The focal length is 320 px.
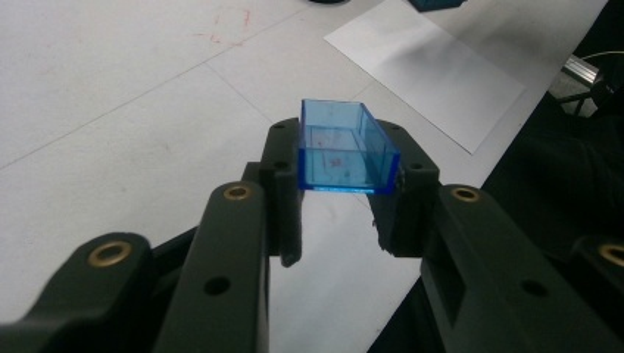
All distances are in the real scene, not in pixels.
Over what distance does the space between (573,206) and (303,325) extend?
0.678 ft

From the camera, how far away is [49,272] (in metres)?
0.149

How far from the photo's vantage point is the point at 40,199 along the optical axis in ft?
0.536

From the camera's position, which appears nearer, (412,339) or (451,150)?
(412,339)

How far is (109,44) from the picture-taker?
8.62 inches

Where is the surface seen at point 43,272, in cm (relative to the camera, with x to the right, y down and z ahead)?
(-12.6, 4.5, 14.8)

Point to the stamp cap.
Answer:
[345, 147]

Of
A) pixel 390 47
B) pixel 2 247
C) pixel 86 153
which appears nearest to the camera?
pixel 2 247

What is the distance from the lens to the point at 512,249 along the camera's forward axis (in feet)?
0.201

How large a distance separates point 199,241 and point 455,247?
5.3 cm

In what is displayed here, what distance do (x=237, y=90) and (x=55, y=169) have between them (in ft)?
0.377

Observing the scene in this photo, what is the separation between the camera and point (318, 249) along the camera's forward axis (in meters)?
0.178

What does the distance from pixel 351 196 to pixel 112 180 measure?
0.136m

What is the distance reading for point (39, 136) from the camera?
0.179m

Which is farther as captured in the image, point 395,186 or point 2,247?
point 2,247

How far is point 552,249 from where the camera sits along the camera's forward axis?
213mm

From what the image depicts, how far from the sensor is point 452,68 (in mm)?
272

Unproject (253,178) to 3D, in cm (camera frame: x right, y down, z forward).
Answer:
(-1.7, 0.1, 9.1)
